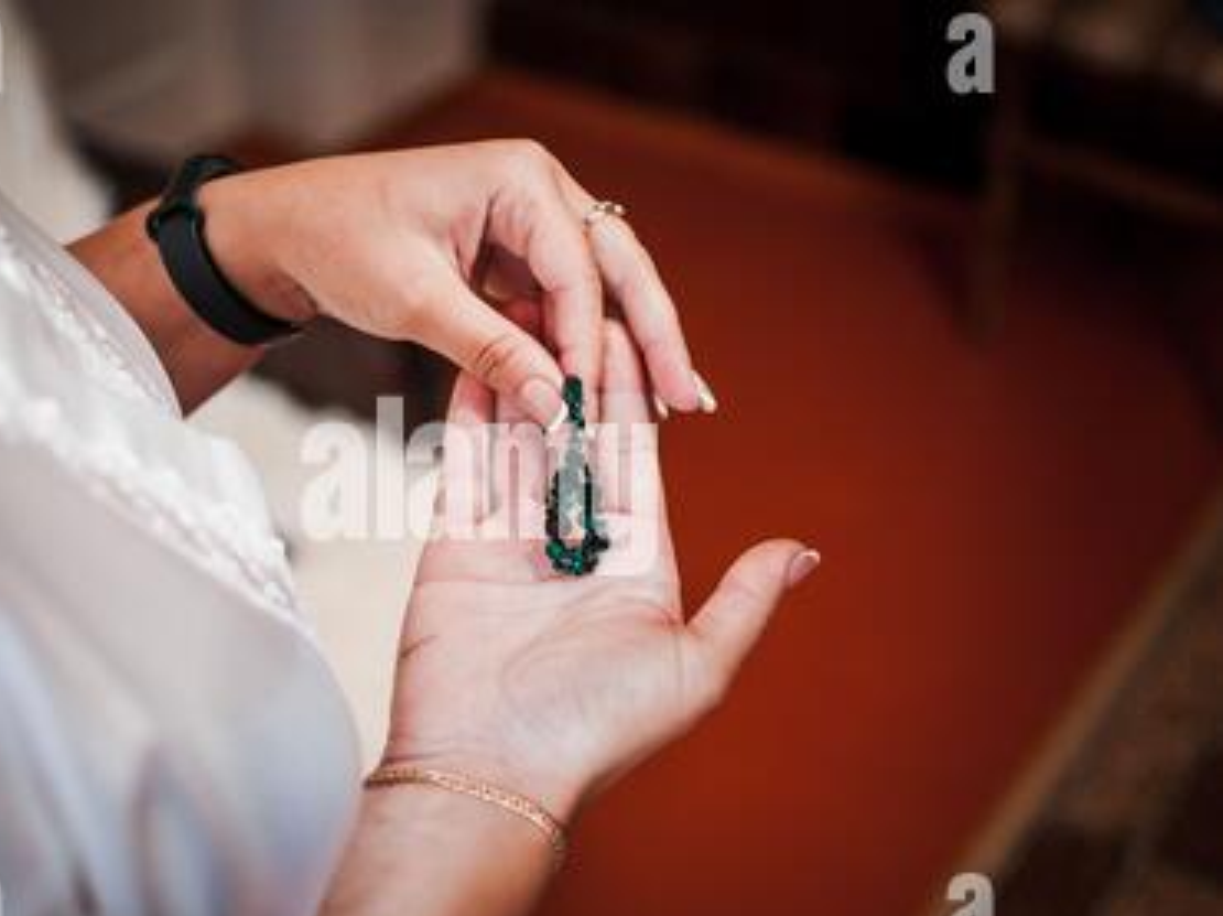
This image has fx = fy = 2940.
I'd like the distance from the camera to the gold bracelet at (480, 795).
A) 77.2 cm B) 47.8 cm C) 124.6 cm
A)
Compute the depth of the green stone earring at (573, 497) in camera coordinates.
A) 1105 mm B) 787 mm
B)
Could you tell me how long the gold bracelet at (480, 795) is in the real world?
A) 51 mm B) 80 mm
A)
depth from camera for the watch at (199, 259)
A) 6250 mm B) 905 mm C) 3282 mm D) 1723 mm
B)
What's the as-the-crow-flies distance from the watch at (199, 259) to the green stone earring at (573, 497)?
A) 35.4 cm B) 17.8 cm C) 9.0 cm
B)
